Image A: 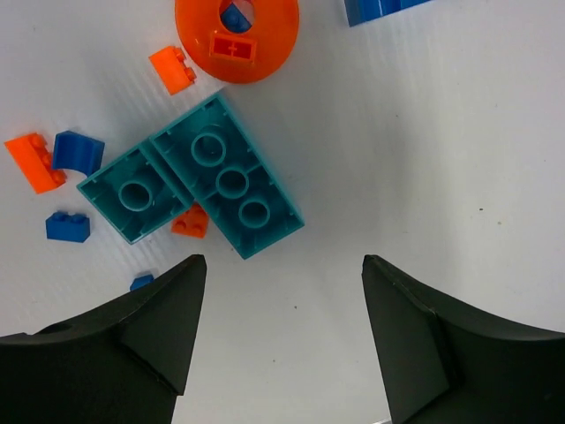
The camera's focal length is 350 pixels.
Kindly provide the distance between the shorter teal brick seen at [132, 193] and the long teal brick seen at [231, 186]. About 4.1 cm.
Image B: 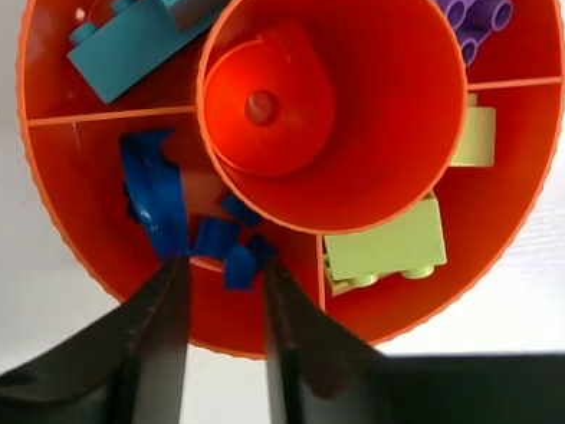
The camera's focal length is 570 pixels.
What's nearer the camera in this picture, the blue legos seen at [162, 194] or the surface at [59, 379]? The surface at [59, 379].
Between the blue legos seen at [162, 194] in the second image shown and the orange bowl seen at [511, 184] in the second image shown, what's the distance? About 11.2 cm.
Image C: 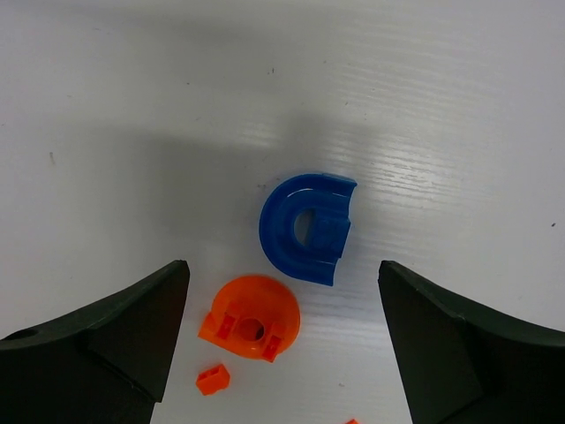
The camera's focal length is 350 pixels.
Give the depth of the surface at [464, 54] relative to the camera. About 15.1 cm.
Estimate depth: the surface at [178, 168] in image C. About 16.6 cm.
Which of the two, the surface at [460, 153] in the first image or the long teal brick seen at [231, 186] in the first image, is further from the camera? The surface at [460, 153] in the first image.
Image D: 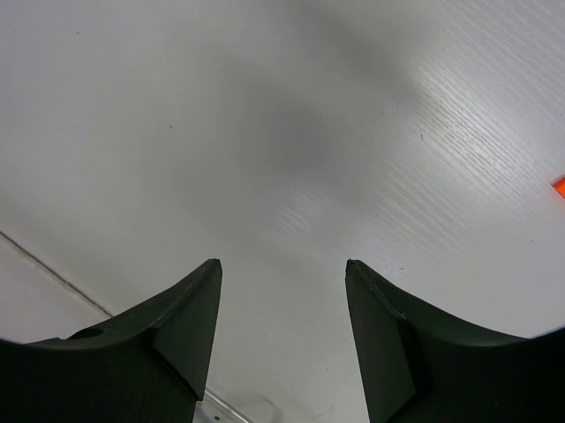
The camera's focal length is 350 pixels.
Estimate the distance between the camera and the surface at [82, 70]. About 27.5 cm.
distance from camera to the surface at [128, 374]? About 6.2 cm.
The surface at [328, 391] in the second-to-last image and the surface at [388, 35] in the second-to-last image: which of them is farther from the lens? The surface at [328, 391] in the second-to-last image.
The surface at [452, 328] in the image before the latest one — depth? About 8.3 cm.
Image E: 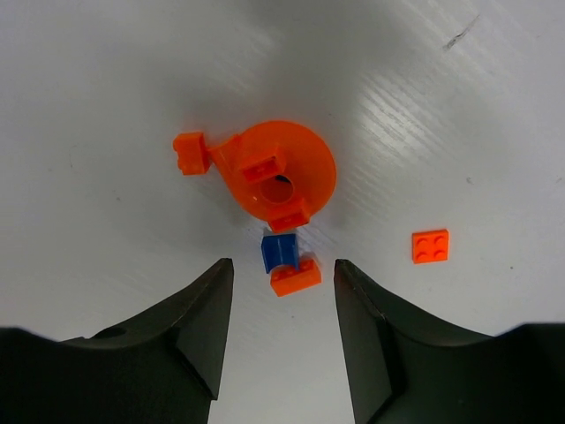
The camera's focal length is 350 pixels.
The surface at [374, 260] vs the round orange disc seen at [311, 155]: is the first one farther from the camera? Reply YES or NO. YES.
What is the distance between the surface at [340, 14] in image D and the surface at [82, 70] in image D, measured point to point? About 20.6 cm.
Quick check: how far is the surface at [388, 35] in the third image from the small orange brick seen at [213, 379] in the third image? About 19.3 cm.
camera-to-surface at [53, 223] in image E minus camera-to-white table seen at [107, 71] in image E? About 3.5 cm.
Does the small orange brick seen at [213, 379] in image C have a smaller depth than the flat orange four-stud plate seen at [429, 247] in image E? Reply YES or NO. NO.
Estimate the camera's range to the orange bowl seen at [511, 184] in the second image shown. About 17.7 cm.
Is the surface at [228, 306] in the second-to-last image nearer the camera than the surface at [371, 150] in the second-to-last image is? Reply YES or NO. NO.
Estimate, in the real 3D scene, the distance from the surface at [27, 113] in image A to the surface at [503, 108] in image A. About 20.8 cm.
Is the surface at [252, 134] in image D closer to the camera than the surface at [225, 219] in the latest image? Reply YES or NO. NO.
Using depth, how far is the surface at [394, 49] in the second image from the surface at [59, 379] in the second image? About 11.8 cm.
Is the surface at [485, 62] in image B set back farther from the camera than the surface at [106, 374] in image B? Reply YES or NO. YES.
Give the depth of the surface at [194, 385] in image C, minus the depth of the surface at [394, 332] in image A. 8.8 cm.
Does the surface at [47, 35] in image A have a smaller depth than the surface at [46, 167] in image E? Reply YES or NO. YES.
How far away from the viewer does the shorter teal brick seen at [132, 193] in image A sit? About 14.1 cm.
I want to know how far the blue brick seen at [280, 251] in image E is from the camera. About 16.6 cm.
